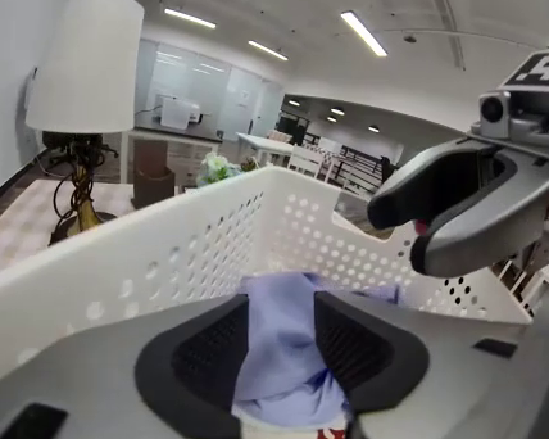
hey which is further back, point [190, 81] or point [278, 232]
Looks like point [190, 81].
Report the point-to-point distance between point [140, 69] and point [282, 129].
Just about 3.91 meters.
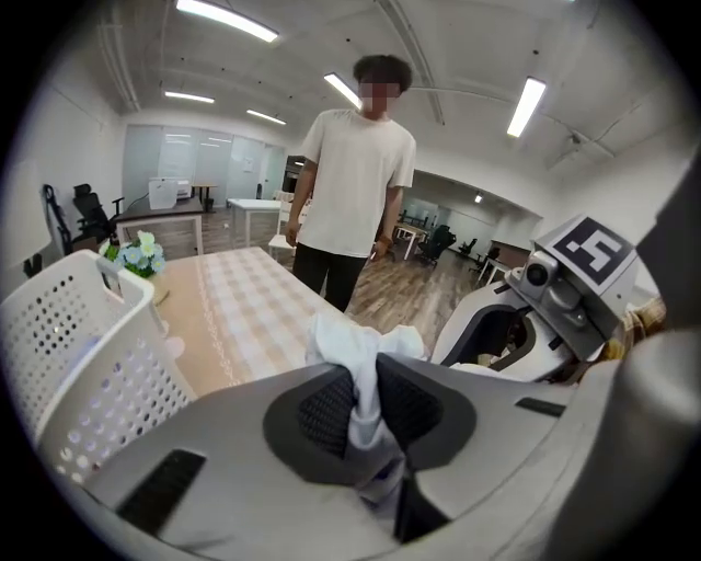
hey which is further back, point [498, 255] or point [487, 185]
Looks like point [498, 255].
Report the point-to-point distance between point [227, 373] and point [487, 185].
Just about 4.09 meters.
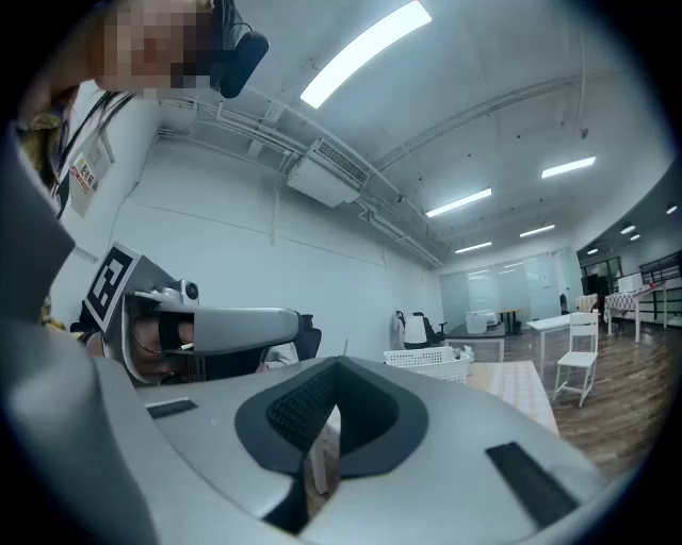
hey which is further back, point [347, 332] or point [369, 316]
Looks like point [369, 316].
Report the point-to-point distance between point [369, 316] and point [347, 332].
Just about 0.56 meters.
